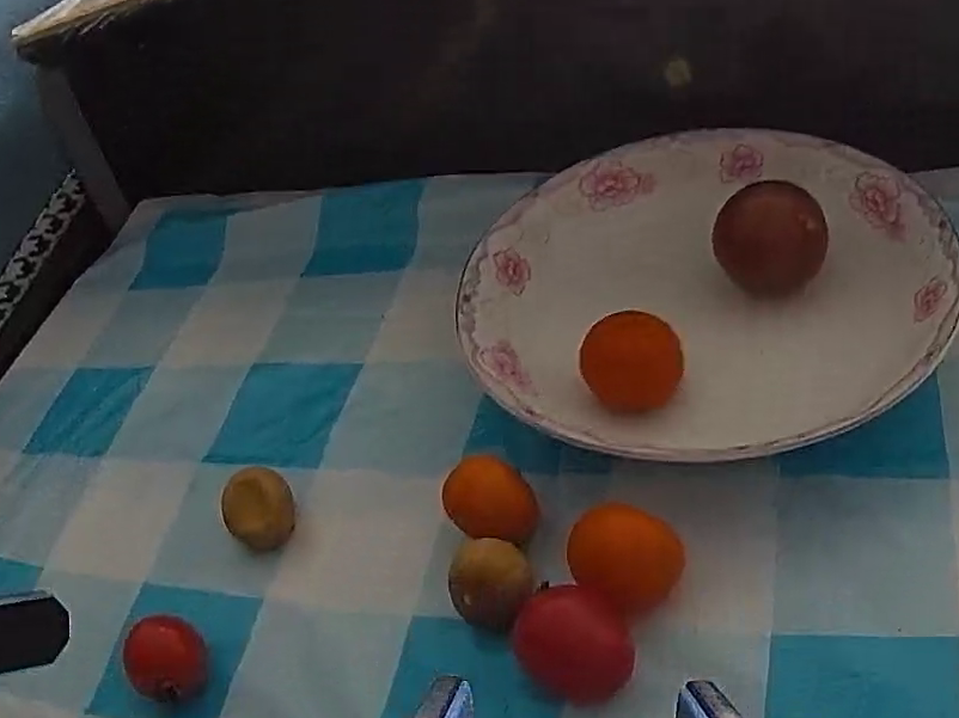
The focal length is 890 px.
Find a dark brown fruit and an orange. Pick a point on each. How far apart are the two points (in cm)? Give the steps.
Dark brown fruit: at (770, 235), depth ~ 30.1 cm
Orange: at (630, 359), depth ~ 28.4 cm
Offset in the image plane ~ 7.0 cm
Depth offset = 30.1 - 28.4 = 1.7 cm
Total distance = sqrt(offset in the image plane**2 + depth offset**2) = sqrt(7.0**2 + 1.7**2) = 7.2 cm
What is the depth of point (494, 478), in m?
0.270
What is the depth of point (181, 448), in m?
0.343
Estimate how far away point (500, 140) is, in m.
0.392
